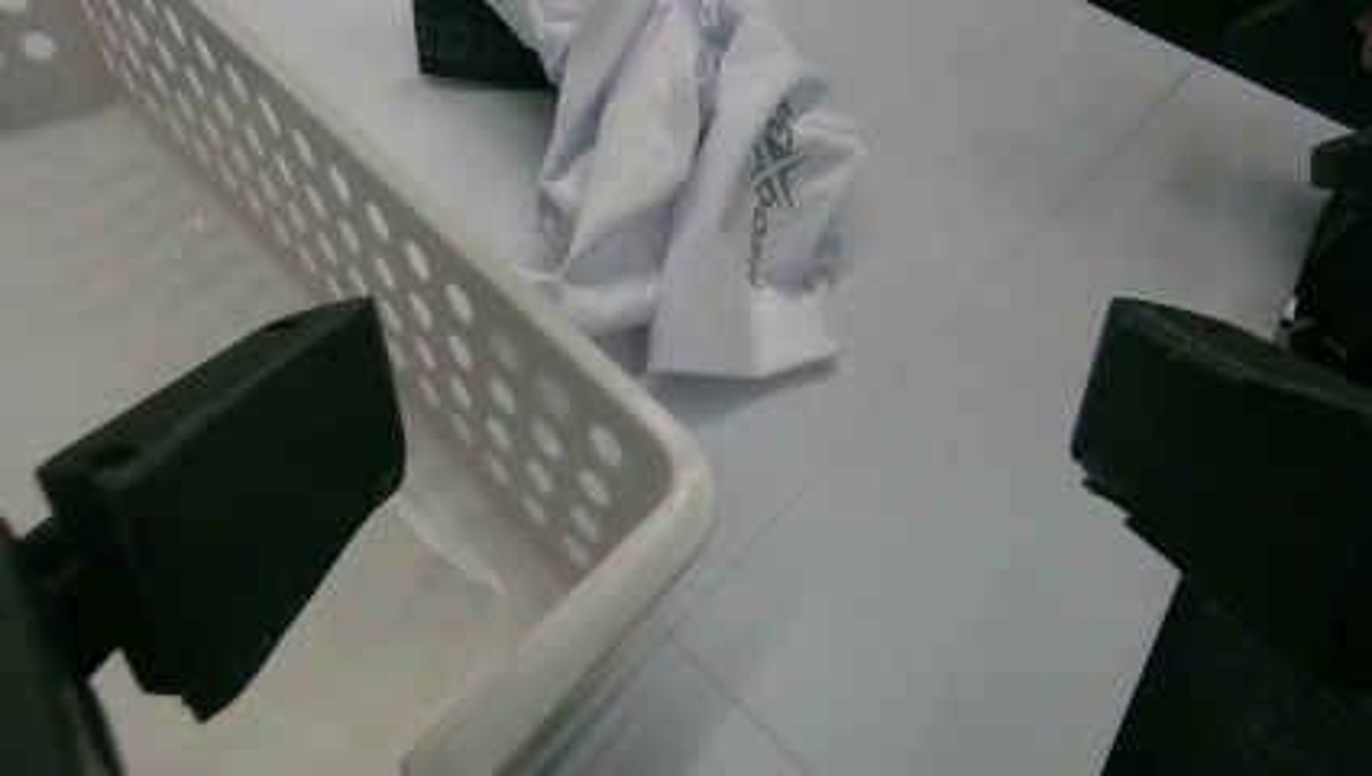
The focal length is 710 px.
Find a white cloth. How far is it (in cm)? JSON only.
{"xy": [703, 160], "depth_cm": 22.2}
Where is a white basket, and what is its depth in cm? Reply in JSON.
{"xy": [584, 467], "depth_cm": 14.5}
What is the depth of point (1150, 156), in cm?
39.6
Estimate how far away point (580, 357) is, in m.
0.128
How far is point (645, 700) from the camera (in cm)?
17.6
